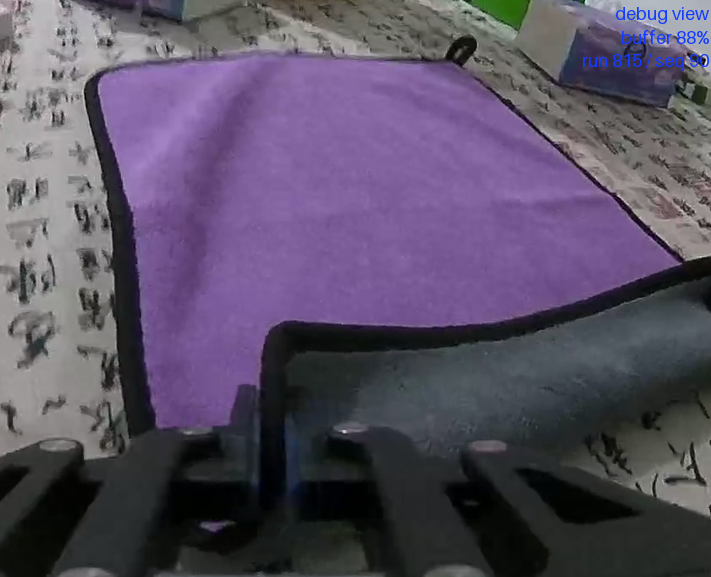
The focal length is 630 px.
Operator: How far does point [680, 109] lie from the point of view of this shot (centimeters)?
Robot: Approximately 57.5 cm
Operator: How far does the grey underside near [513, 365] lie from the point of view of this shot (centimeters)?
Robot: Approximately 20.8 cm
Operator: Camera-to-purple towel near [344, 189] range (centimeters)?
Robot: Approximately 29.2 cm
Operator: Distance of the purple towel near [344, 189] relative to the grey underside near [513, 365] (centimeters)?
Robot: Approximately 12.5 cm
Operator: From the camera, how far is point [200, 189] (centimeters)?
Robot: Approximately 25.3 cm
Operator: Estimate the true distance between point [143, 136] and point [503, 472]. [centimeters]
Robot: Approximately 24.7 cm
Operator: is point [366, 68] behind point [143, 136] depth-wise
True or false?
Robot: True
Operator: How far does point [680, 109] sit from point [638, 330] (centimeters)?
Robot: Approximately 44.7 cm
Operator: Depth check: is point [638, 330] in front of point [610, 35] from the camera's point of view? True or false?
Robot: True
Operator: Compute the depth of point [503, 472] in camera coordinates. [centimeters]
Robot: Approximately 8.7 cm
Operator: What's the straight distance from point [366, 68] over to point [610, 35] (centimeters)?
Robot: Approximately 23.6 cm
